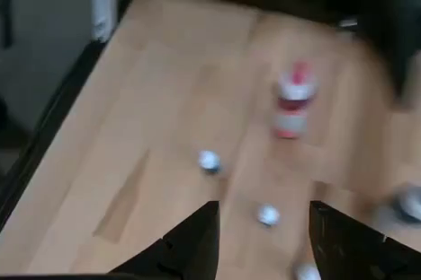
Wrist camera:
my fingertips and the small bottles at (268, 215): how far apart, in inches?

6.8 inches

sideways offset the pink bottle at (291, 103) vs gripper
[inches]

right by 1.4 inches

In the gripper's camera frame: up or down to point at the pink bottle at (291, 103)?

up

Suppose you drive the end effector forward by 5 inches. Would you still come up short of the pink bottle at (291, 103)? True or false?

true

